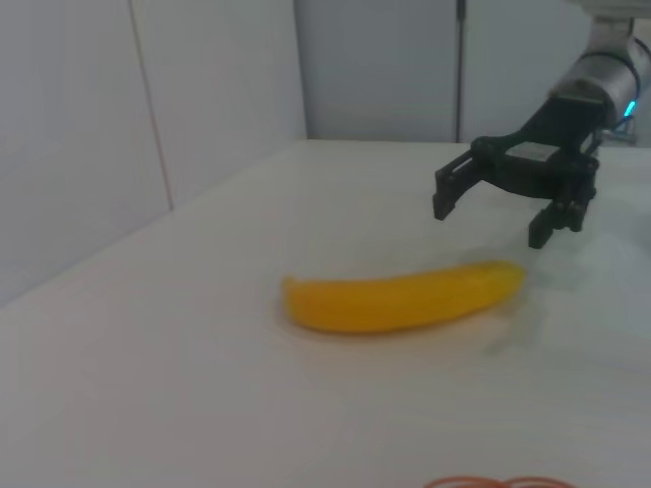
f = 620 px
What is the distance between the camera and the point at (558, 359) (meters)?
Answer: The point at (558, 359) is at a depth of 0.395 m.
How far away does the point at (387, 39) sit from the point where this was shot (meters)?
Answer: The depth of the point at (387, 39) is 0.894 m.
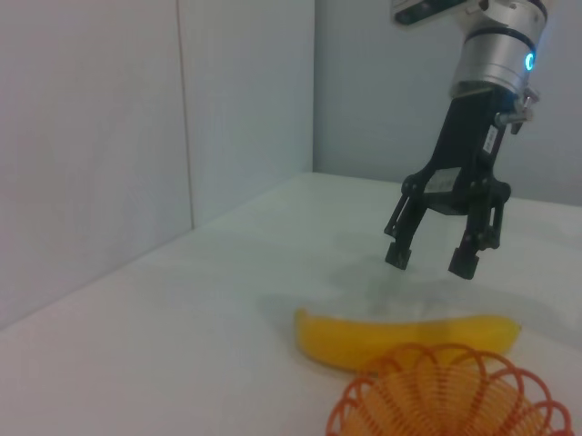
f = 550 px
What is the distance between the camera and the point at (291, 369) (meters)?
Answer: The point at (291, 369) is at a depth of 0.438 m.
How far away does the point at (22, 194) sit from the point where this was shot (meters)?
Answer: The depth of the point at (22, 194) is 0.485 m.
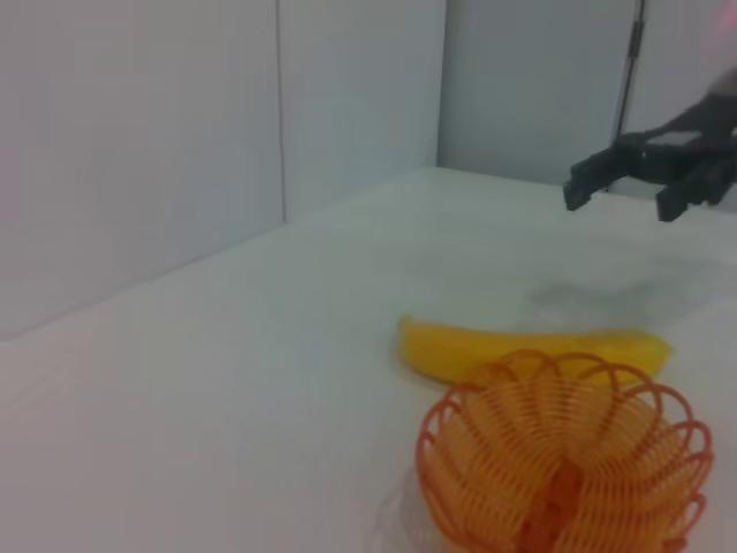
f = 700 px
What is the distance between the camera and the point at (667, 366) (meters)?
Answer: The point at (667, 366) is at a depth of 0.493 m.
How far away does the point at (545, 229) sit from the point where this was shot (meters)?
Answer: The depth of the point at (545, 229) is 0.763 m.
